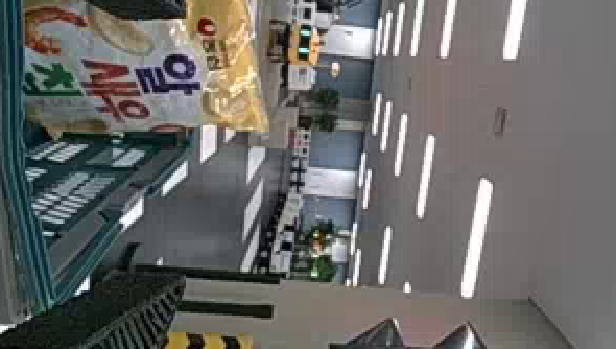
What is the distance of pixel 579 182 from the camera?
2.700m

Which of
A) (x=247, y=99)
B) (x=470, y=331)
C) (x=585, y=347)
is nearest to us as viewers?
(x=247, y=99)

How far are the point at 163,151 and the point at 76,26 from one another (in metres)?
0.162

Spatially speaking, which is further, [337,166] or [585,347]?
[337,166]

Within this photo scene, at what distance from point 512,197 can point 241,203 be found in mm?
3956

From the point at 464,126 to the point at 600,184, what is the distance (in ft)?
8.732

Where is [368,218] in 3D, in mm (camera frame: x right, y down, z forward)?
(1494, 1057, 11031)

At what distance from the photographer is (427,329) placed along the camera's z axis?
9.185 feet

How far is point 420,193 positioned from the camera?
672.4cm

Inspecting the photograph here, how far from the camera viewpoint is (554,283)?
289.8 cm

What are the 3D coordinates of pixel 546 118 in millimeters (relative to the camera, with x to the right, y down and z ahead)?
(1765, -417, 3177)

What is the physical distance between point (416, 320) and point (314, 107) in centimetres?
945.8

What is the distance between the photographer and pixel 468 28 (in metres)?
5.205

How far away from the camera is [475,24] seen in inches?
196.14

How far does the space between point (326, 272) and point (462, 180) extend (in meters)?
6.239

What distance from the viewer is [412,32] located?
27.570 ft

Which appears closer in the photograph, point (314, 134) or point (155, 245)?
point (155, 245)

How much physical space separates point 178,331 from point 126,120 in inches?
92.56

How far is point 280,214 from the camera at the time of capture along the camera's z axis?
11.428m

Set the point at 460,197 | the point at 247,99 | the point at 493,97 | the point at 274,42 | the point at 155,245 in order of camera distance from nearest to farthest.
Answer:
the point at 247,99 < the point at 155,245 < the point at 493,97 < the point at 460,197 < the point at 274,42

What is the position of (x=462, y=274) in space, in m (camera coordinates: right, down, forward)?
(1.621, 1.049, 4.668)

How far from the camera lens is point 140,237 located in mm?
2937
